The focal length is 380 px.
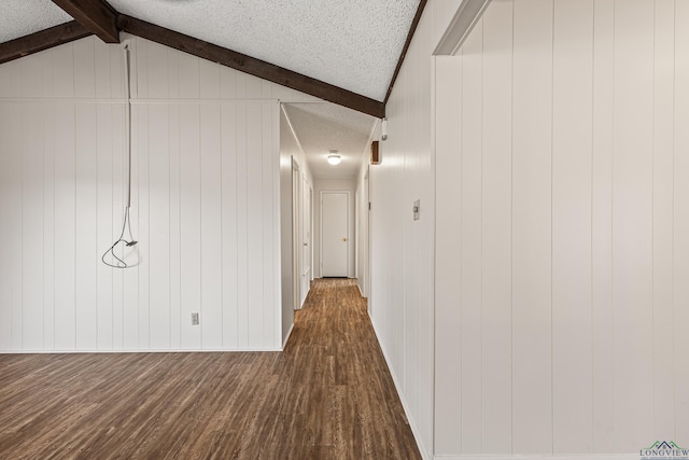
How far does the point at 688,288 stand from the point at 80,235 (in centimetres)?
431

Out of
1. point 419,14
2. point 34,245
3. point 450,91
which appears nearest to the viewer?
point 450,91

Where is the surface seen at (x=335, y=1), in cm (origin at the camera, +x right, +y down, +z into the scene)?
(-5, -133, 219)

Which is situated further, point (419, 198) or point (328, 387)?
point (328, 387)

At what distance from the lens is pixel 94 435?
6.72 feet

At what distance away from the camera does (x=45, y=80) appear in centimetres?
339

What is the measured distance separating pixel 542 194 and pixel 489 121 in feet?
1.35

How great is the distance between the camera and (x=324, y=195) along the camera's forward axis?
8.21m

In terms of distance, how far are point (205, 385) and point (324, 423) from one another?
1042 millimetres

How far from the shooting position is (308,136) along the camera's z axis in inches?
184

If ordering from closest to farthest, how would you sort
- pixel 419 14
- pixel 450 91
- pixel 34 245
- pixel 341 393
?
pixel 450 91 → pixel 419 14 → pixel 341 393 → pixel 34 245

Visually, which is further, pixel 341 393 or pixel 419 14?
pixel 341 393

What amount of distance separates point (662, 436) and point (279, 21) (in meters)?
3.17

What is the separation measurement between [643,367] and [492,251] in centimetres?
89

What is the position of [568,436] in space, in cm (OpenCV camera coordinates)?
(103, 95, 172)

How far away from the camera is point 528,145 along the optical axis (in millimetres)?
1702

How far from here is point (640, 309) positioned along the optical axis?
5.65ft

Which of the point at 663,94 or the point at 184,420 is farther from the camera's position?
the point at 184,420

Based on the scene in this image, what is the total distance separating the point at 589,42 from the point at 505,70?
40 cm

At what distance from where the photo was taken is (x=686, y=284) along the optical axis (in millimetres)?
1715

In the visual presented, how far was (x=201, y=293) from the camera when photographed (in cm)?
344

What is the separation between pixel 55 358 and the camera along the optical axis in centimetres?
327

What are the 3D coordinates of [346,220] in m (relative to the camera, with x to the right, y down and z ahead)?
(0.04, -0.21, 8.26)
